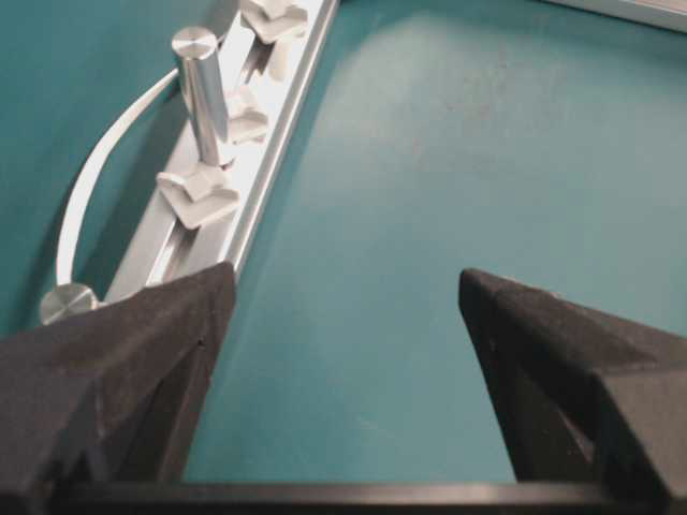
Question: Camera-to-metal peg @ (200, 92) range? Round it.
Answer: 18 cm

Question: As seen in the photo, which lies farther from the camera: the spot at pixel (437, 210) or the spot at pixel (223, 398)?
Answer: The spot at pixel (437, 210)

Question: The spot at pixel (276, 270): more than 16 cm from the lens or not?
Answer: Yes

Question: How far does the spot at pixel (219, 79) lie from the point of view of this shot? Round it.
Answer: 18 cm

Question: Tell me the distance from the viewpoint to the spot at pixel (28, 232). Round it.
Answer: 24 cm

